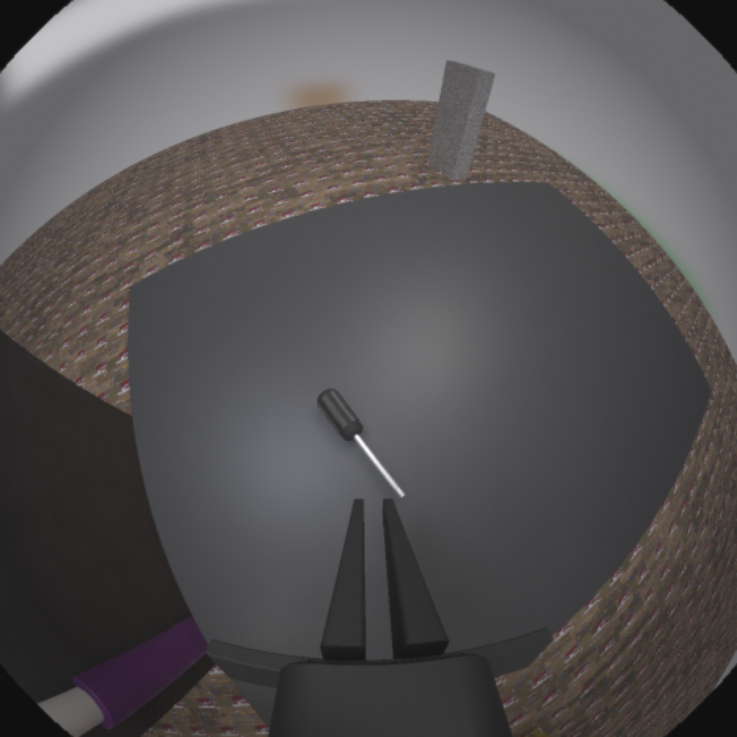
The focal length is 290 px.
Prompt: depth from camera for pixel (x=234, y=544)
Give it in cm. Just the number.
Response: 21.4

Prompt: Which one's nearer, pixel (x=583, y=411) or pixel (x=515, y=527)?
Response: pixel (x=515, y=527)

Prompt: What depth would a depth sensor at the camera report for pixel (x=262, y=474) (cm)? Just the number.
Response: 24.5

Prompt: Roughly how far is pixel (x=240, y=366) from the screwdriver @ (x=349, y=428) in the actual scene (cm)? Just the number.
Response: 13.7

